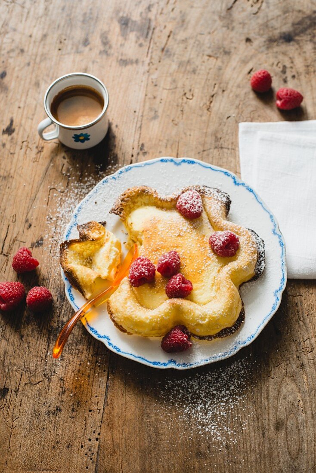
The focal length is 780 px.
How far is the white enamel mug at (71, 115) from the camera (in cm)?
72.3
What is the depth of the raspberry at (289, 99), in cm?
75.5
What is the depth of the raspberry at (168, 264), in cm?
65.9
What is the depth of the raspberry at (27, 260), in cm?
70.4
